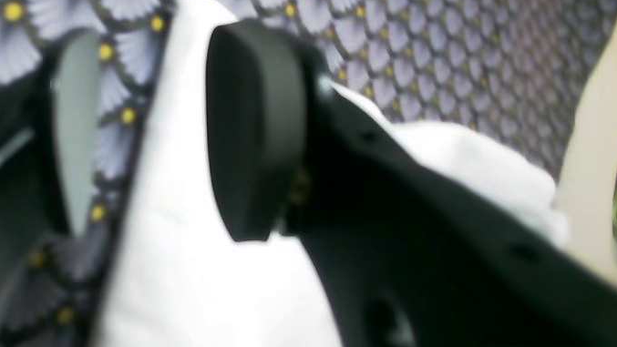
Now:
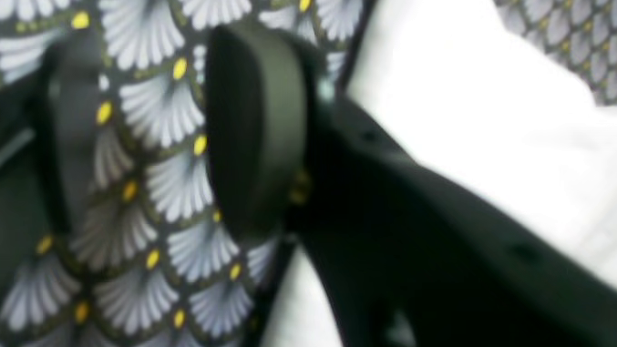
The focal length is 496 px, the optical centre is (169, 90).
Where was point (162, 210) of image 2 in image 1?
out of view
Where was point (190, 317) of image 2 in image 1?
out of view
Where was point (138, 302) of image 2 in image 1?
out of view
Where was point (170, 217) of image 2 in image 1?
out of view
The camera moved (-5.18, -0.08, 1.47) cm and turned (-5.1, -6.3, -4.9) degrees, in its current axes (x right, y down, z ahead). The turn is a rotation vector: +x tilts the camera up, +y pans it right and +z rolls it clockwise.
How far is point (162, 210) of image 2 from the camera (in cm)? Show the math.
In image 1: out of view, so can't triangulate
Depth by eye ≈ 15.6 cm
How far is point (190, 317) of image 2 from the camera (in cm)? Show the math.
In image 1: out of view, so can't triangulate
Depth by eye ≈ 17.0 cm
